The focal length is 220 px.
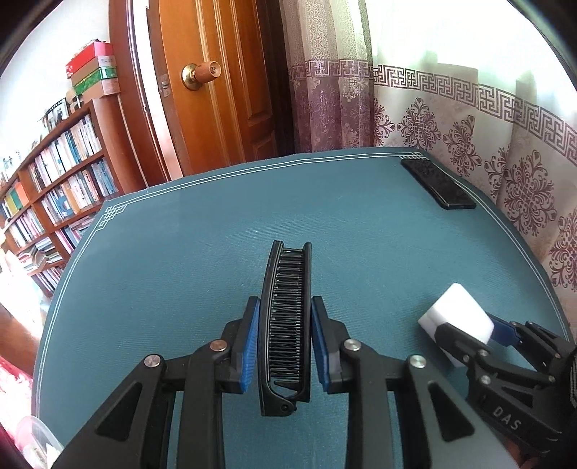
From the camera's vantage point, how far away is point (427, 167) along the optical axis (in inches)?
13.20

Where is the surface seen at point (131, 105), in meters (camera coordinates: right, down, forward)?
(-0.772, -0.712, 0.742)

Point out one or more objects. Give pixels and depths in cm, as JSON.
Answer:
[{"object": "teal desk", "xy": [180, 253], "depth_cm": 25.1}, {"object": "black flat case", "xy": [438, 184], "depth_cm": 29.3}, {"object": "black folding comb", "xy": [287, 325], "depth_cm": 10.8}]

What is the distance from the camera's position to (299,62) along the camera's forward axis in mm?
463

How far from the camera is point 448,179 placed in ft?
1.00

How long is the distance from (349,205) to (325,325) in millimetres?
219

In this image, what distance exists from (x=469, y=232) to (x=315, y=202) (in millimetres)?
225

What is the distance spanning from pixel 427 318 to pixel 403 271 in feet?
0.22

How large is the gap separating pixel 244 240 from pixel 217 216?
70 mm

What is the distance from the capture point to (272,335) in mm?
105

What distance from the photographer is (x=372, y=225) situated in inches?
9.85

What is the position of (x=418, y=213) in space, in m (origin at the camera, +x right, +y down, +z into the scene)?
(0.180, -0.045, 0.257)

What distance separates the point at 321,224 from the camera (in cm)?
25.9

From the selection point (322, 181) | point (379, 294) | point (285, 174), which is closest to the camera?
point (379, 294)

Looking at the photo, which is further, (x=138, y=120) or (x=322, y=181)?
(x=138, y=120)

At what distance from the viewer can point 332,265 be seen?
214 mm

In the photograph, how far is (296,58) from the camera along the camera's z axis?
1.523 ft

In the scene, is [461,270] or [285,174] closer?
[461,270]
